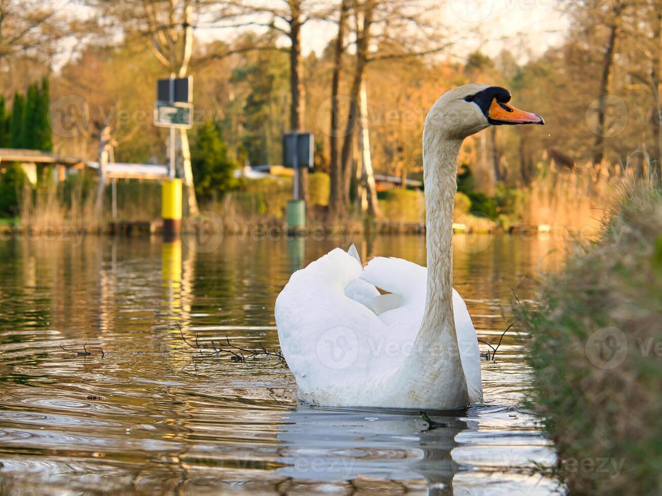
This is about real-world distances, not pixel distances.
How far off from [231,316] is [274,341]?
161 centimetres

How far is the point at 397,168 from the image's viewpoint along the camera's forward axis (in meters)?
52.4

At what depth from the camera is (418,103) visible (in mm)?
50250

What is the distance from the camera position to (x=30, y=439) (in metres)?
4.28

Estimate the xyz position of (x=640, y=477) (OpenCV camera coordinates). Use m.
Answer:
(0.79, 0.59, 2.53)

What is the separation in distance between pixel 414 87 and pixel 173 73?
71.6ft

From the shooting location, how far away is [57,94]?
61156mm

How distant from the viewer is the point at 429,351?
4.69 metres

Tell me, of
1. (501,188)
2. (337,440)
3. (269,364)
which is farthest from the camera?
(501,188)

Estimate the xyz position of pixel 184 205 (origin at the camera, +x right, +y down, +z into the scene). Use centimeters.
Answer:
(-471, -136, 3186)

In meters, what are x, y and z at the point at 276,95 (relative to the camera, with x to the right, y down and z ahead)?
(-3.79, -10.68, 69.31)

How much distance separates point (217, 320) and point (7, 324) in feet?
5.87

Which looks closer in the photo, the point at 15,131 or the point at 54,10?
the point at 54,10

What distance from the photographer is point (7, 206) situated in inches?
1267

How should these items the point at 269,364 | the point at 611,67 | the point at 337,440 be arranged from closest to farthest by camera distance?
the point at 337,440, the point at 269,364, the point at 611,67

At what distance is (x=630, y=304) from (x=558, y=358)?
72 centimetres

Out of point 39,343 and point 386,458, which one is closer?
point 386,458

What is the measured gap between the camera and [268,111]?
2702 inches

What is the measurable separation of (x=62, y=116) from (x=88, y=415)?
54.7 meters

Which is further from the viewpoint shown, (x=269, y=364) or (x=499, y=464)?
(x=269, y=364)

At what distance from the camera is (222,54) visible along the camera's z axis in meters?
31.7

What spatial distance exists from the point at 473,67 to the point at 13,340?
52803 mm

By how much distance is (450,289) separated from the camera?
487 centimetres
